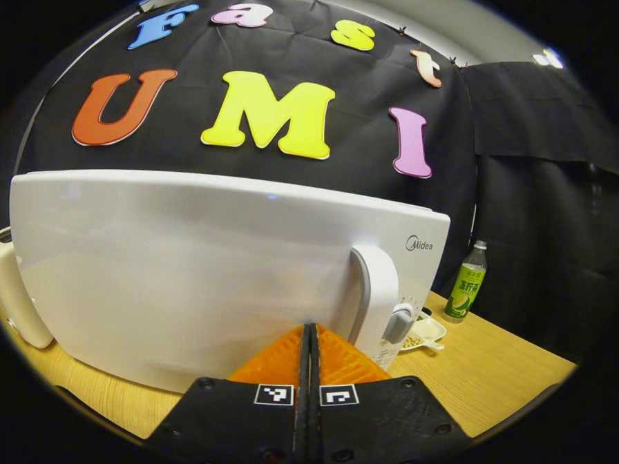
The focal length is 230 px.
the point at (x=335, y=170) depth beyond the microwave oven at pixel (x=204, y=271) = 0.462 m.
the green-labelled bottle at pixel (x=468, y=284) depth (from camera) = 0.344 m.
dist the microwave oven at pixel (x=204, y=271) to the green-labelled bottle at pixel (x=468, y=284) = 0.449 m.
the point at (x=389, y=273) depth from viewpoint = 0.123 m.
